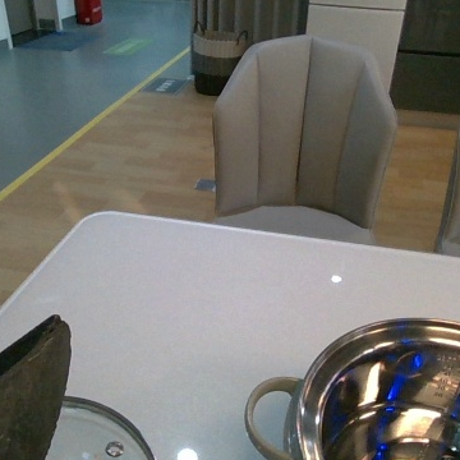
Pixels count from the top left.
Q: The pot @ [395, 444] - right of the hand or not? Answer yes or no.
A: Yes.
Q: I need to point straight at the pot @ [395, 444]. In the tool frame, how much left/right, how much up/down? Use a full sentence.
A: To center the pot @ [395, 444] on the tool axis, the gripper moves 131 millimetres right and 303 millimetres down.
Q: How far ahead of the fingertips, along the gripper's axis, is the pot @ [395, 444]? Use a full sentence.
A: The axial distance from the jaws to the pot @ [395, 444] is 206 millimetres.
